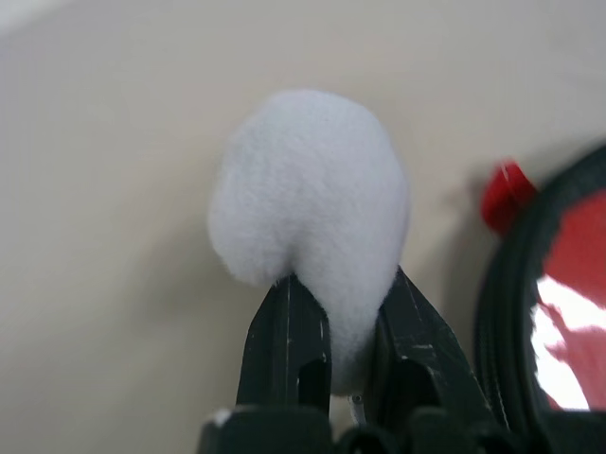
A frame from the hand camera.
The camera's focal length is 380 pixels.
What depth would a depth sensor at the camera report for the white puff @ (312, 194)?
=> Approximately 6.8 centimetres.
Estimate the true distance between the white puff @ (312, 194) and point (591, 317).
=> Approximately 11.3 centimetres.
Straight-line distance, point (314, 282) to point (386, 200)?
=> Approximately 2.1 centimetres.
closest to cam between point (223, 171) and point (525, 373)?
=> Point (223, 171).
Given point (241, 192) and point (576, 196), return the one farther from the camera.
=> Point (576, 196).
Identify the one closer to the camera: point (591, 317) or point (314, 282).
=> Point (314, 282).
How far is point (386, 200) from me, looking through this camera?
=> Approximately 7.2 centimetres.
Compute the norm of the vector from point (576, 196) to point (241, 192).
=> Approximately 12.3 centimetres.
